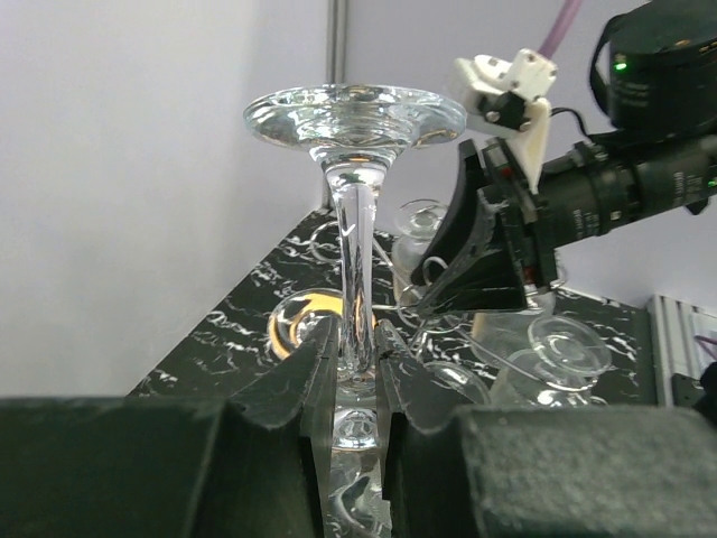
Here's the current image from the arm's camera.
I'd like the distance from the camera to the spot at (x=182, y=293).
26.5in
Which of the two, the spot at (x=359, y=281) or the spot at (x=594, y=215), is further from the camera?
The spot at (x=594, y=215)
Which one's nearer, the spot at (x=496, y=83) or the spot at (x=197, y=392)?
The spot at (x=496, y=83)
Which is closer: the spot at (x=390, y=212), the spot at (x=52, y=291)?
The spot at (x=52, y=291)
